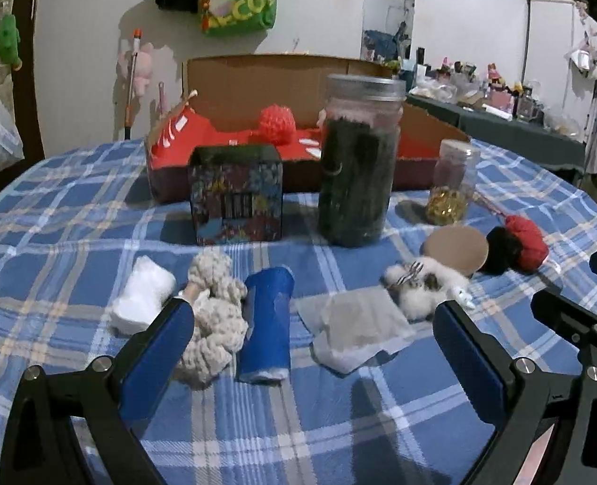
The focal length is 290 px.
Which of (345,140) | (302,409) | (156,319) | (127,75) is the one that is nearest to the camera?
(156,319)

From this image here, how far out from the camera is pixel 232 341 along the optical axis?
0.410ft

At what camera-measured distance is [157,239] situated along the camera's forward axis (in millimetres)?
217

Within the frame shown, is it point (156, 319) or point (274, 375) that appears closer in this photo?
point (156, 319)

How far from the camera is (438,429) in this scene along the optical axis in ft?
0.344

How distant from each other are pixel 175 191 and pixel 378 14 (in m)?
1.451

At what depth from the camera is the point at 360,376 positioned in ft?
0.443

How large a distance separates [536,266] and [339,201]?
0.182 meters

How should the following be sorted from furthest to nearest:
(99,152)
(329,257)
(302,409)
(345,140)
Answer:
(99,152)
(329,257)
(345,140)
(302,409)

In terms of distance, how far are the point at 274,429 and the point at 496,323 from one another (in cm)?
15.2

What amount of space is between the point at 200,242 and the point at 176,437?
146 millimetres

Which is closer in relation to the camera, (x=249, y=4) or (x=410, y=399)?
(x=410, y=399)

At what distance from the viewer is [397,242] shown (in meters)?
0.233

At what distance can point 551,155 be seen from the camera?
96.9 centimetres

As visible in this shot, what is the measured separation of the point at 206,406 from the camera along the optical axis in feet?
0.381

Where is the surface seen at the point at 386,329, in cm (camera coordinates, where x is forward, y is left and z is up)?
(14.6, -4.6, -4.7)

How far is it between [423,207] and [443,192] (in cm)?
4.4

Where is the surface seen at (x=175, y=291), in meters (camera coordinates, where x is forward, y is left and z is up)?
(0.175, 0.080, -0.033)

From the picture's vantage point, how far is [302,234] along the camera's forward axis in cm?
23.6

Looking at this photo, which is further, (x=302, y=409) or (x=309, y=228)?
(x=309, y=228)

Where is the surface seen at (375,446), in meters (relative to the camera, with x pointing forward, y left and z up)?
(0.102, -0.032, -0.091)

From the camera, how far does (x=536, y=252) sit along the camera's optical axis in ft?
0.611

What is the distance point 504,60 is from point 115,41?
229.5 centimetres
